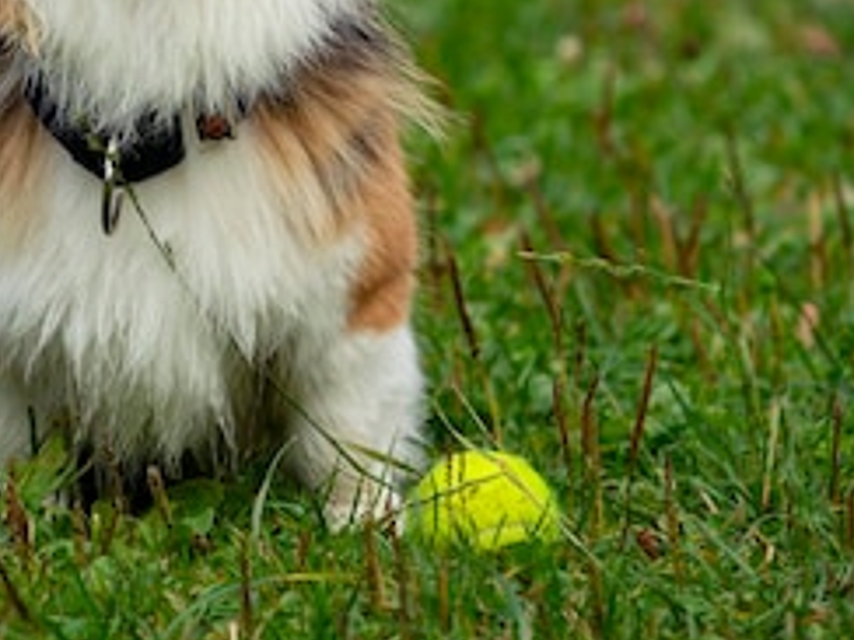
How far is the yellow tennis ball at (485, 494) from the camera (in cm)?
341.8
